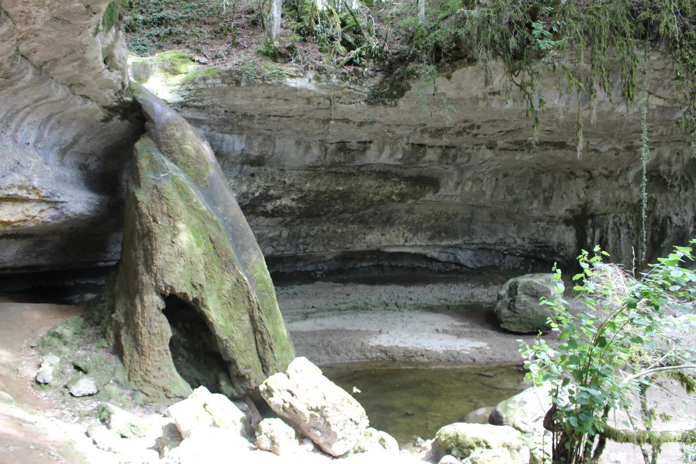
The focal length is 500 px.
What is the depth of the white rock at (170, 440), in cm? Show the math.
Edges: (165, 424), (165, 455)
Physical span ≈ 25.8 cm
Apparent span = 455 - 424 = 31 px
Distance = focal length · physical span / apparent span = 500 · 25.8 / 31 = 416.1 cm
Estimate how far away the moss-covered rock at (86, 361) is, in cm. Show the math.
Edges: (76, 368), (103, 356)
Physical span ≈ 30.1 cm
Apparent span = √((103 - 76)² + (368 - 356)²) = 30 px
Distance = focal length · physical span / apparent span = 500 · 30.1 / 30 = 501.7 cm
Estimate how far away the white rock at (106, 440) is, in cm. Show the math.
Edges: (86, 431), (120, 448)
Physical span ≈ 31.8 cm
Apparent span = √((120 - 86)² + (448 - 431)²) = 38 px
Distance = focal length · physical span / apparent span = 500 · 31.8 / 38 = 418.4 cm
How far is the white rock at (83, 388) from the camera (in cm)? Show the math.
Edges: (68, 390), (96, 385)
Physical span ≈ 26.9 cm
Apparent span = √((96 - 68)² + (390 - 385)²) = 28 px
Distance = focal length · physical span / apparent span = 500 · 26.9 / 28 = 480.4 cm
